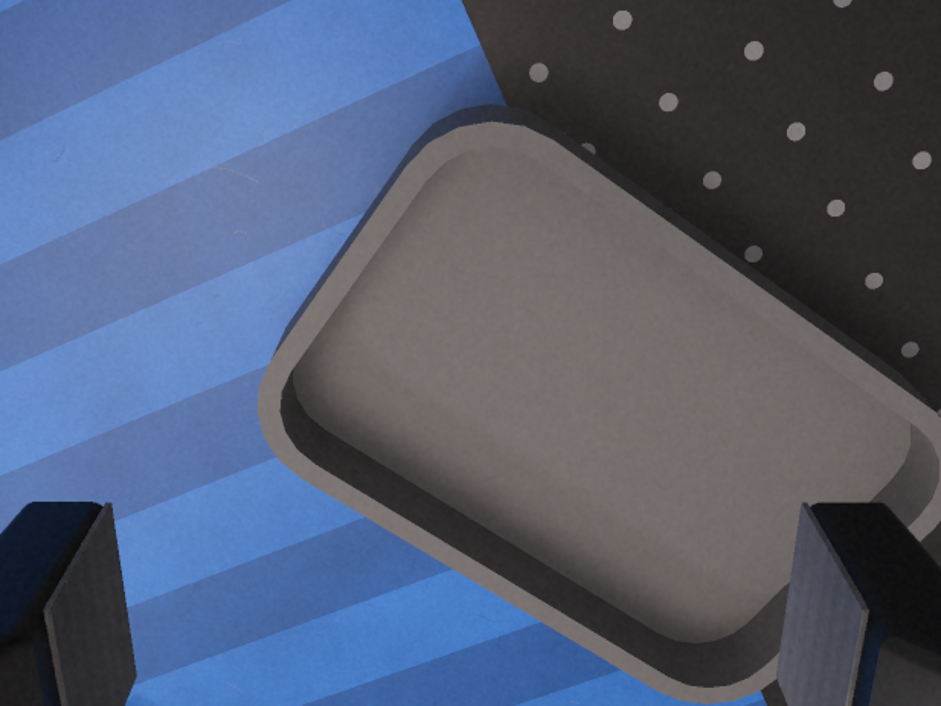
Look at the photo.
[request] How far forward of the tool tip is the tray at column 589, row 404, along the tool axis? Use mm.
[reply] 119 millimetres
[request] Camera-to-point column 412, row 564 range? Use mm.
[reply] 247 millimetres
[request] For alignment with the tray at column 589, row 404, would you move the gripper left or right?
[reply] right
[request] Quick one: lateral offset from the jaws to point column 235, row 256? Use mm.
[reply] 48 millimetres left
